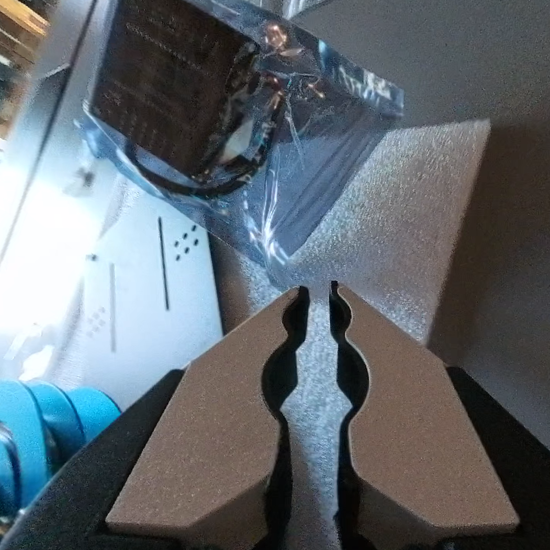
* **dist the blue-tinted bag at pixel 211,107 to point 301,82:** 0.039 m
* **depth separation point 457,308 to the blue-tinted bag at pixel 211,107:** 0.043 m
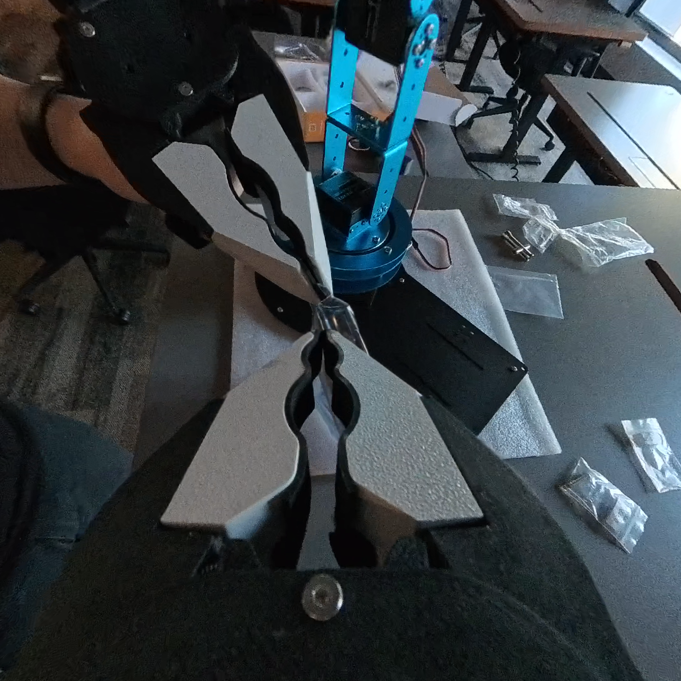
* **dist the foam sheet at pixel 469,292 to point 489,355:** 0.081 m
* **depth separation point 576,486 to the foam sheet at pixel 469,292:** 0.098 m
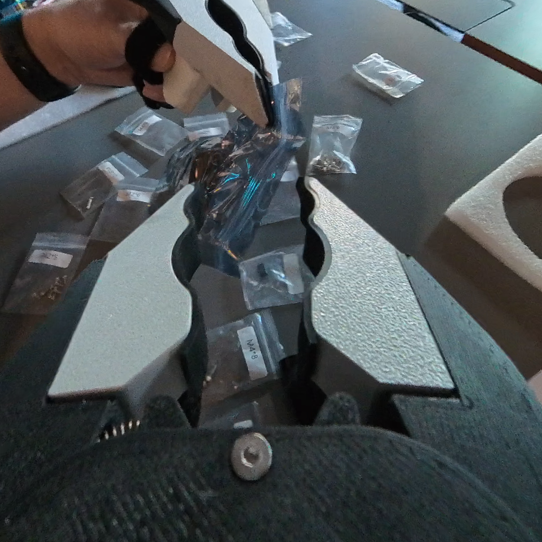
* **dist the shiny foil bag at pixel 237,180 to point 444,123:** 0.242 m
* **depth separation point 227,62 to point 488,20:** 0.212 m
